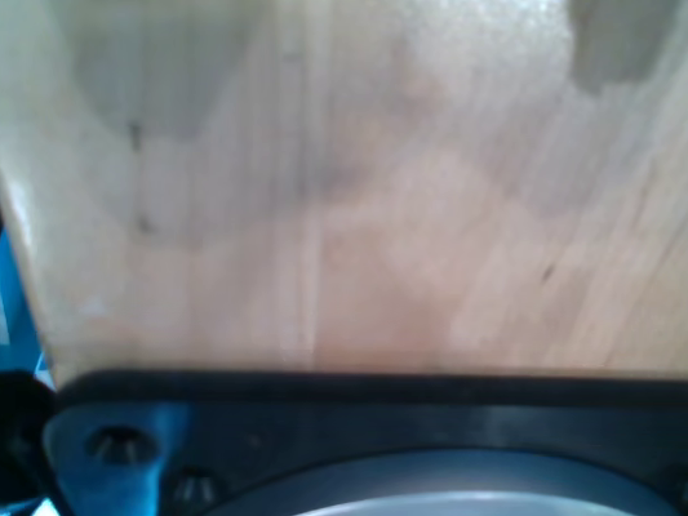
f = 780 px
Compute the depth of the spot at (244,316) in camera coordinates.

around 124 mm

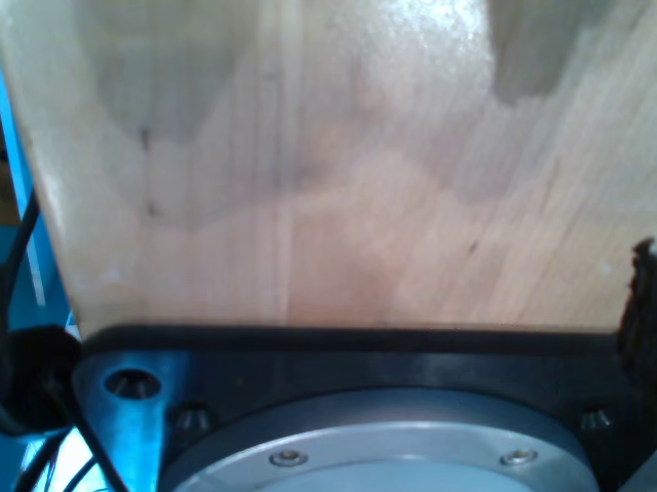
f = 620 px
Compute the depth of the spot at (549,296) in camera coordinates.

around 133 mm

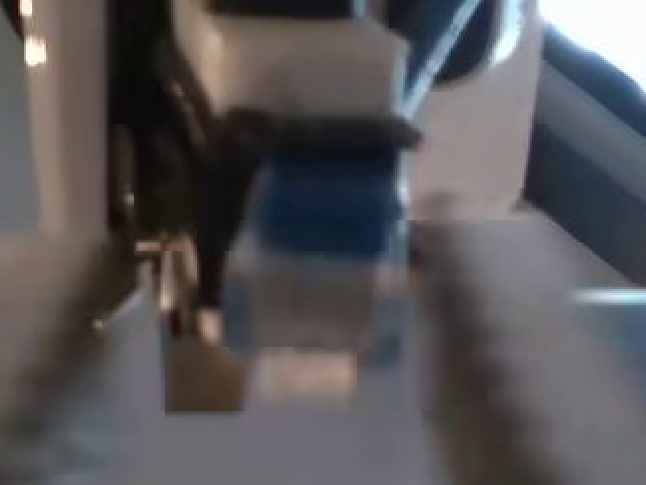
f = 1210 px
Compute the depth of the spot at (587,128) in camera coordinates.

around 2077 mm

